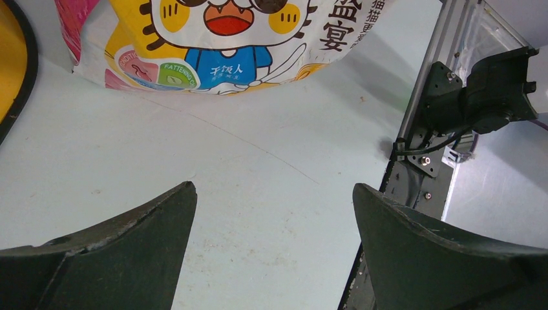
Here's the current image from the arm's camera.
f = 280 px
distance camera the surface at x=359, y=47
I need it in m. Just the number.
0.434
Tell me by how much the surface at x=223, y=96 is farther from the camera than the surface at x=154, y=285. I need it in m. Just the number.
0.245
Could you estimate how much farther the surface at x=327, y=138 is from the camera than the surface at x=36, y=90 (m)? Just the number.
0.115
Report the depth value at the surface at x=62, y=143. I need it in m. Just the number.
0.278
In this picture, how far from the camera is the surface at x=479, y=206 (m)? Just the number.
0.481
